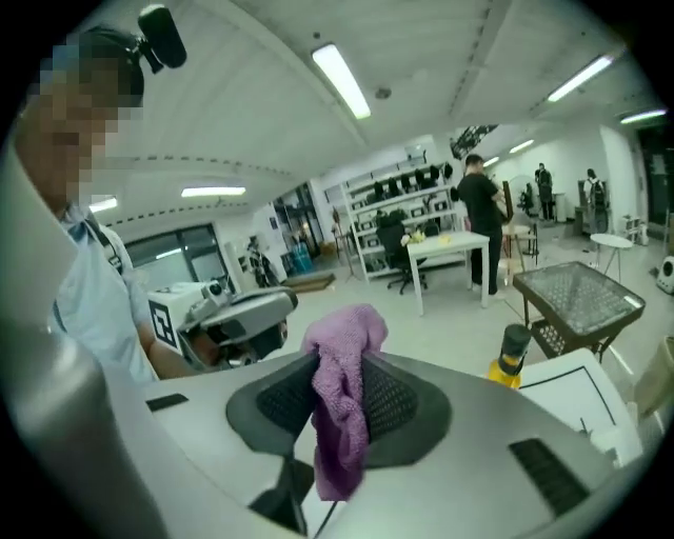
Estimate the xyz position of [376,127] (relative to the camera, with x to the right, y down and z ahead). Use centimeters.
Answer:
(69.2, -283.6, 243.1)

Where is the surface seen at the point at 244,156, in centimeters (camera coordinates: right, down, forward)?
(-168.4, -204.7, 216.9)

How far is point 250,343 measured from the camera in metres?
0.185

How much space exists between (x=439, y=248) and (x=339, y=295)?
2100mm

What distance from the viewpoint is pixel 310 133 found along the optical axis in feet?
7.281

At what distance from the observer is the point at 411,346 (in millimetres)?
1376

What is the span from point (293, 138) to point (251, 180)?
4.252 feet

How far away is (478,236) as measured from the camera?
4.524 ft

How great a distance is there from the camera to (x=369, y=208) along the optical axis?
2880 millimetres

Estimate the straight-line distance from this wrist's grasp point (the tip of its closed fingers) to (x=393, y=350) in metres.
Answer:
1.571

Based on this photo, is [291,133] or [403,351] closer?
[403,351]

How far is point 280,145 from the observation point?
7.553ft

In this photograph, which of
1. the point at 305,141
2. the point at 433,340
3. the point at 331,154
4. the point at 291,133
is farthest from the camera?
the point at 331,154

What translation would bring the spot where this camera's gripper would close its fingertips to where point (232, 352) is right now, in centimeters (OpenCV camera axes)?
(-14.5, 5.8, 7.7)

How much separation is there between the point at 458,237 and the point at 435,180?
1.428 metres

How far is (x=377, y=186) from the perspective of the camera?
8.657 ft

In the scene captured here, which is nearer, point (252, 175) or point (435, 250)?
point (435, 250)

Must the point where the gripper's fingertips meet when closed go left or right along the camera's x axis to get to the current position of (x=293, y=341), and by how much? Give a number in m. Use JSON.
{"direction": "left", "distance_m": 0.651}

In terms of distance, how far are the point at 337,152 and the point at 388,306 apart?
11.421 ft

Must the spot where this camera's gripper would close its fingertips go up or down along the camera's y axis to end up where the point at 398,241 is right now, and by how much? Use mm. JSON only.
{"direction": "up", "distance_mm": 569}

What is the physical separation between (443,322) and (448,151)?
3.263 m

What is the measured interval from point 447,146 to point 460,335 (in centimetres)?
345.5

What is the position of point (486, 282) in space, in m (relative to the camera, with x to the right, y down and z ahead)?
(1.537, 0.102, 1.342)

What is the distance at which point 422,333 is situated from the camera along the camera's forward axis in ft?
4.885

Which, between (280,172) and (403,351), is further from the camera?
(280,172)

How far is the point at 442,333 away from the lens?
1377 millimetres

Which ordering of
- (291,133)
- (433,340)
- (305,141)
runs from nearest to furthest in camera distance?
(433,340), (291,133), (305,141)
